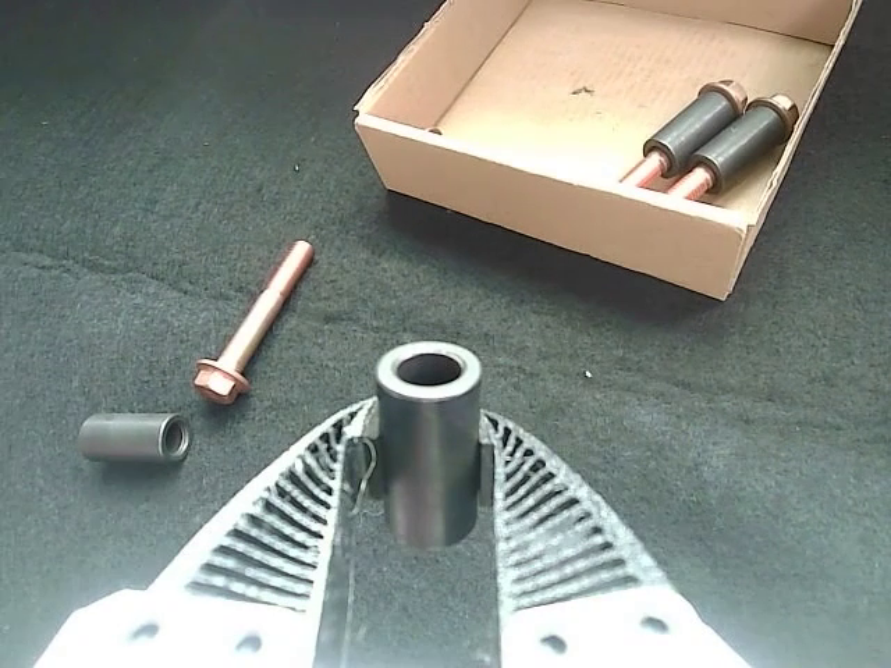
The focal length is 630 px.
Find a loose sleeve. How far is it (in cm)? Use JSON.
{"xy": [137, 437], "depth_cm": 23.3}
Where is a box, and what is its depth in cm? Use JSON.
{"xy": [545, 183], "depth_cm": 23.0}
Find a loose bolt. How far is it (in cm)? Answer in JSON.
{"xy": [258, 326], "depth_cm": 25.7}
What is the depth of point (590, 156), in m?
0.28
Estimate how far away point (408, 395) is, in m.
0.11
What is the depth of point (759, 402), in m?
0.21
